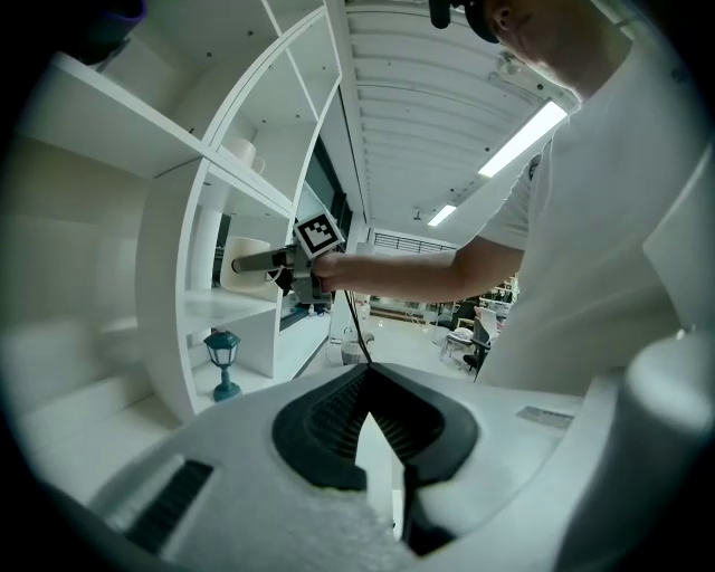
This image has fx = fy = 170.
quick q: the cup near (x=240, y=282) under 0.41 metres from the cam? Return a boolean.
true
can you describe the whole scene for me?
a person in a white t-shirt is reaching toward a white shelving unit with a hand-held gripper that has a black and white square marker on it. the shelves hold a few things, including a teal lantern-shaped object and a pale mug. behind them is a bright room with a white ribbed ceiling, long lights and some chairs and clutter at the far end.
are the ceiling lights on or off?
the ceiling lights are on.
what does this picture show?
it's a fisheye view from a gripper of someone in a white shirt reaching a second gripper into a white shelf unit.
